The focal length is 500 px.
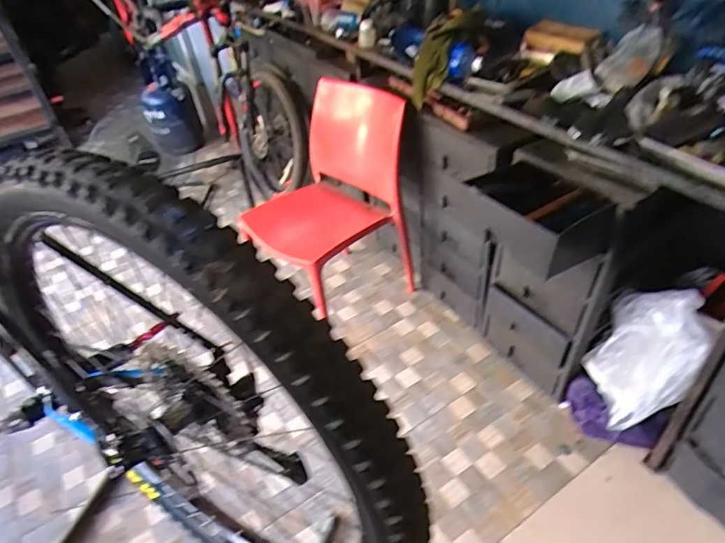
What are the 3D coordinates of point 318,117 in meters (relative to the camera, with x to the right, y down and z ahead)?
(-0.166, -0.585, 1.908)

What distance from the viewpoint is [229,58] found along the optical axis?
2065 mm

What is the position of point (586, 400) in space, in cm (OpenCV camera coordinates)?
(67.1, 38.6, 150.5)

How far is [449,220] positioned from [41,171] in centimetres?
147.1

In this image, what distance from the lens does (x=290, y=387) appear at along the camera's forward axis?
1.289 ft

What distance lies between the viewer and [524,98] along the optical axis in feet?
4.296

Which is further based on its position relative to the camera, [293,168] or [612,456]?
[293,168]

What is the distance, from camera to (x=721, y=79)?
1029 millimetres

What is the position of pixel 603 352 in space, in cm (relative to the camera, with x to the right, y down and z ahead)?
(63.0, 21.3, 131.4)

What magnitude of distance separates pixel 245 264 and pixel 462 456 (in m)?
1.341

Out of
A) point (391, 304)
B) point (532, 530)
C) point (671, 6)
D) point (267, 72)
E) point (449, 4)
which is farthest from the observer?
point (267, 72)

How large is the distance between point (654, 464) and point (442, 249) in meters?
0.953

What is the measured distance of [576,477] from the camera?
1455mm

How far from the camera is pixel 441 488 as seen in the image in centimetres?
146.8

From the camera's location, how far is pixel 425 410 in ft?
5.522

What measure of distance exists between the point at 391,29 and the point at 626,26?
75.3cm

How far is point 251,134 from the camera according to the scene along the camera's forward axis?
2.410 m

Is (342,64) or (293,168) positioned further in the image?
(293,168)

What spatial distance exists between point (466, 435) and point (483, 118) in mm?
981

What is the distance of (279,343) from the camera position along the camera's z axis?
385mm

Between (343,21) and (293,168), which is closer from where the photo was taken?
(343,21)

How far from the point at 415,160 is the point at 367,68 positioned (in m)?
0.492

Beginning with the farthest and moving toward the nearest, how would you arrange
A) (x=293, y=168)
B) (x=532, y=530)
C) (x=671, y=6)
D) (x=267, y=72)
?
1. (x=293, y=168)
2. (x=267, y=72)
3. (x=532, y=530)
4. (x=671, y=6)
